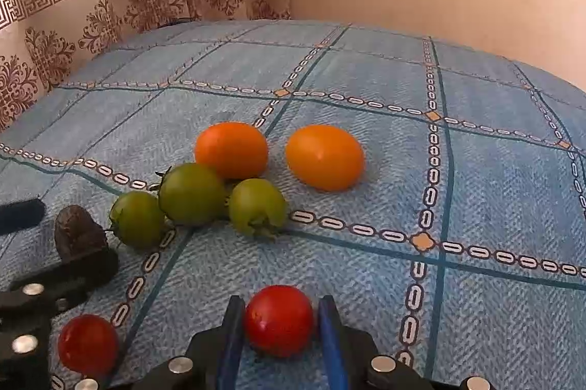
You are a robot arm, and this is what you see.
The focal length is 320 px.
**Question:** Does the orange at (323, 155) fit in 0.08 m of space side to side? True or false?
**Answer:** true

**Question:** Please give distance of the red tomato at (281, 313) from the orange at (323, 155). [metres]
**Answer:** 0.087 m

